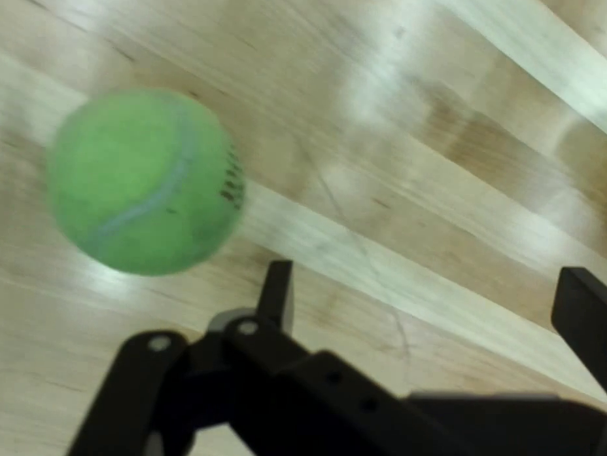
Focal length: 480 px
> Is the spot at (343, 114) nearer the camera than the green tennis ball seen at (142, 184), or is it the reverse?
The closer one is the green tennis ball seen at (142, 184).
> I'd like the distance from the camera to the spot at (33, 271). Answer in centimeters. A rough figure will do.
I'd estimate 21 cm.
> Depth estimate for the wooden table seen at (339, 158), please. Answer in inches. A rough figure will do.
It's about 9 in away.
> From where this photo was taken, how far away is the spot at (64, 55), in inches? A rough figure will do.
Depth: 7 in.
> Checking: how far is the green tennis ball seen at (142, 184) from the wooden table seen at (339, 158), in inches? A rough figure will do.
Approximately 4 in.
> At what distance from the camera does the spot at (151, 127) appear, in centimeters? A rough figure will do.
That's 15 cm.
